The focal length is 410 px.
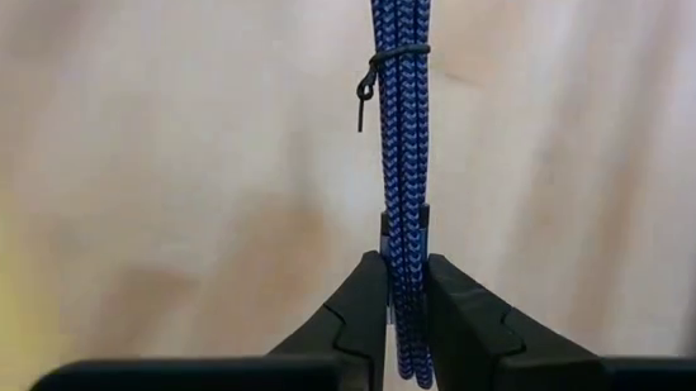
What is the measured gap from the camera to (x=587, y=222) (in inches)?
9.05

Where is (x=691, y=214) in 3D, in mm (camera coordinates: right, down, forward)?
(216, 12, 246)

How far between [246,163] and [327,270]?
0.208 ft

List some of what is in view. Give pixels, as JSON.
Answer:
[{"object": "purple cord", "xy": [399, 160]}]

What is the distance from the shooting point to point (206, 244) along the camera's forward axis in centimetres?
18.9

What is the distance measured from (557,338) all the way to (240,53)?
181mm

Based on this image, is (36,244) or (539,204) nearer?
(36,244)

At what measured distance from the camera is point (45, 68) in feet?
0.59

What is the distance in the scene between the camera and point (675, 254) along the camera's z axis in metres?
0.24

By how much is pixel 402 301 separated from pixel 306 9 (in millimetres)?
160

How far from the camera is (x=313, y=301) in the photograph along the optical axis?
7.77 inches

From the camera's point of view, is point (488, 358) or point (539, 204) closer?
point (488, 358)

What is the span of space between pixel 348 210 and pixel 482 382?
14.2 centimetres

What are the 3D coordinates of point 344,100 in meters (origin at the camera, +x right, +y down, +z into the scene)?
(-0.002, -0.047, 0.204)

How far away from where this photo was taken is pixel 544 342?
0.197ft

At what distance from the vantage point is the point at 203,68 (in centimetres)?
19.2

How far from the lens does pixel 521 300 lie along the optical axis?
0.719ft

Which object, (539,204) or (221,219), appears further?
(539,204)
